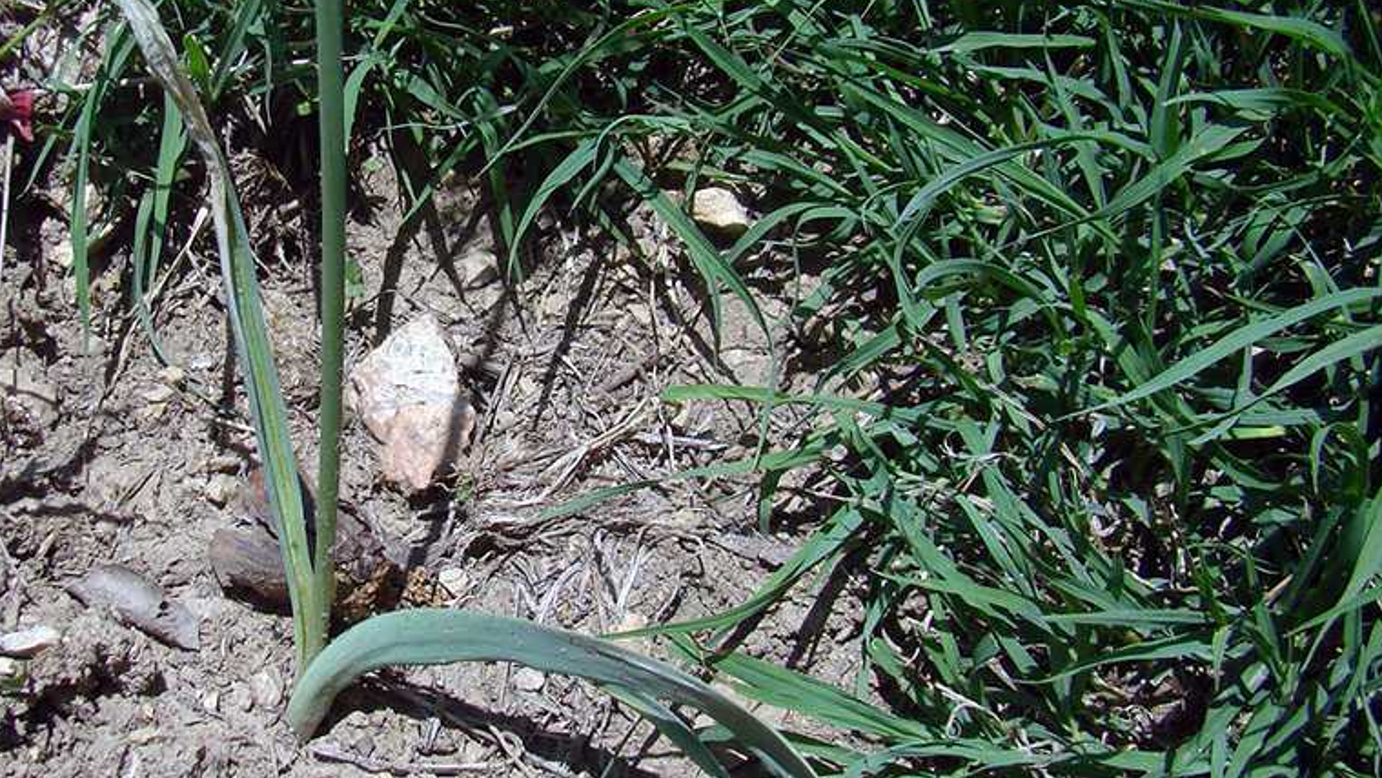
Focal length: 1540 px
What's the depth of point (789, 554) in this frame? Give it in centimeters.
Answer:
38.8 cm.
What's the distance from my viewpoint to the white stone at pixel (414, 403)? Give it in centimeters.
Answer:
39.7 cm.
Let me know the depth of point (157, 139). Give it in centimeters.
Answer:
40.8 cm.
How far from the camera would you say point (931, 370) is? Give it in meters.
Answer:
0.384 m.
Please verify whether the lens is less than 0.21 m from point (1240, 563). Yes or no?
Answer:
No.
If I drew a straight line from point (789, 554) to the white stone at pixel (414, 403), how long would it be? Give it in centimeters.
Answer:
10.2 cm.
